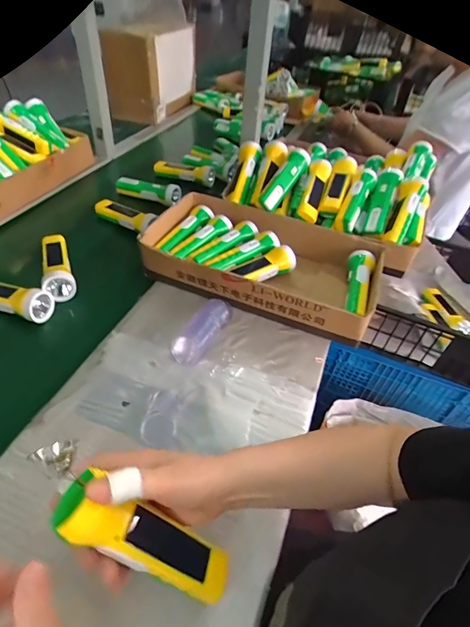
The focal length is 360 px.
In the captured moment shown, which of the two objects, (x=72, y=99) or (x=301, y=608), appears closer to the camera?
(x=301, y=608)

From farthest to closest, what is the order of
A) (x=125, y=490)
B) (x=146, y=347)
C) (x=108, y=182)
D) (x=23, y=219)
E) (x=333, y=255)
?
(x=108, y=182) > (x=23, y=219) > (x=333, y=255) > (x=146, y=347) > (x=125, y=490)

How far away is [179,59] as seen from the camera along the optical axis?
1264 mm

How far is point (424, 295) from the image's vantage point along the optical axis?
101.1 centimetres

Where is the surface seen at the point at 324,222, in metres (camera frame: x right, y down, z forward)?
(0.189, -0.193, 0.766)

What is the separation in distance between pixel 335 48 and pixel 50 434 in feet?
6.457

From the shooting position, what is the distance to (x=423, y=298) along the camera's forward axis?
0.991m

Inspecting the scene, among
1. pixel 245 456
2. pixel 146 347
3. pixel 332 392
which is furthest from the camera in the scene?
pixel 332 392

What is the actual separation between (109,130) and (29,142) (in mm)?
240

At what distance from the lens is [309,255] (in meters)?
0.767

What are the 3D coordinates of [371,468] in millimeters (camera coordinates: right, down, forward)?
(141, 160, 373)

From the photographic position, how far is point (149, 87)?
1198 millimetres

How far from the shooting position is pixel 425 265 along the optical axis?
3.357ft

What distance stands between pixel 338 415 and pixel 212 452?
1.616 feet

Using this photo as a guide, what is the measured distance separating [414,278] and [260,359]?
0.696 metres

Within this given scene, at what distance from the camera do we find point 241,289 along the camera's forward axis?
1.972 ft

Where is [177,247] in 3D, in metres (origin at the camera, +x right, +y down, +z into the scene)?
(-0.111, -0.127, 0.692)

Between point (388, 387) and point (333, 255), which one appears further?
point (388, 387)

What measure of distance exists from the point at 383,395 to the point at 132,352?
679 mm

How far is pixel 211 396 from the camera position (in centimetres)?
51.5

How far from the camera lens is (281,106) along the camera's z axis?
57.66 inches

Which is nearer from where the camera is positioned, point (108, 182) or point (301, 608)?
point (301, 608)

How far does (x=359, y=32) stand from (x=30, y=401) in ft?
7.052
